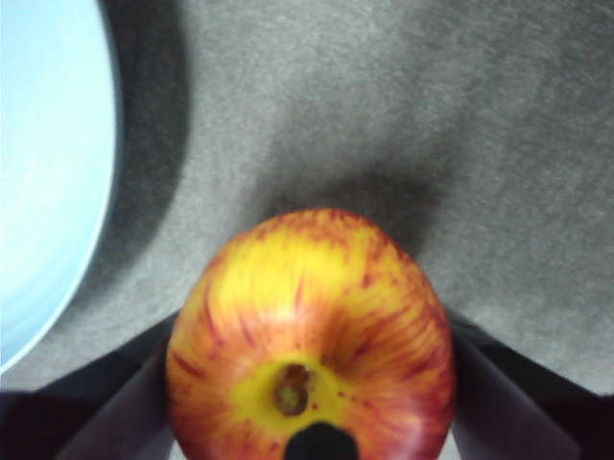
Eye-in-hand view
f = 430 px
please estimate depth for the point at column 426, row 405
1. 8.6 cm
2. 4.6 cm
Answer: 1
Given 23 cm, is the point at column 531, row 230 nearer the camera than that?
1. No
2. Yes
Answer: 2
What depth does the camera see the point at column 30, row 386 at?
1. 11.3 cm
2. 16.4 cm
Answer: 2
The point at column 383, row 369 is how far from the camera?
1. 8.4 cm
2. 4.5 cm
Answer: 1
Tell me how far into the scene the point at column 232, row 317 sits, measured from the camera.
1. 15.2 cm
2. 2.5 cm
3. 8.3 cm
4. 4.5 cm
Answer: 3
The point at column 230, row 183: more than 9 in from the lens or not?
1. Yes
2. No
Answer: 2
